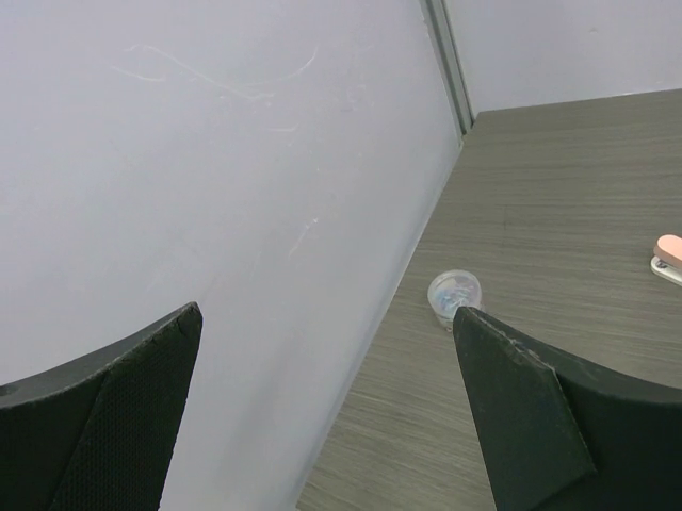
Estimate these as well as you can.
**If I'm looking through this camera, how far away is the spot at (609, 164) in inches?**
21.9

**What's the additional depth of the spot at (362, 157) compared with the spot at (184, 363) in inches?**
15.9

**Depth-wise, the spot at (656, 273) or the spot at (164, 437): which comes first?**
spot at (164, 437)

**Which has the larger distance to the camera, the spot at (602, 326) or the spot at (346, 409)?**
spot at (346, 409)

